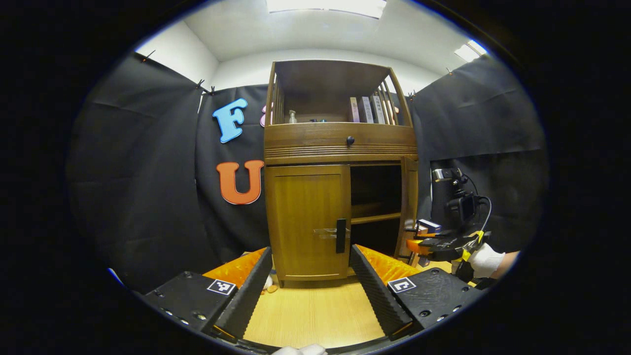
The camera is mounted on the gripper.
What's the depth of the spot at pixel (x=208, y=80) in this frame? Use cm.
About 90.2 cm.

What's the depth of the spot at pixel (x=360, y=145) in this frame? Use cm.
About 47.4 cm.

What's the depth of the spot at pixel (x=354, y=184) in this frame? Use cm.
About 80.6 cm.

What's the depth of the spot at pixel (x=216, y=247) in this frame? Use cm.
About 81.5 cm.

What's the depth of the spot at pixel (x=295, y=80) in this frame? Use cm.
About 63.8 cm.

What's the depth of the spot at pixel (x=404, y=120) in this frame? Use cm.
About 50.9 cm.

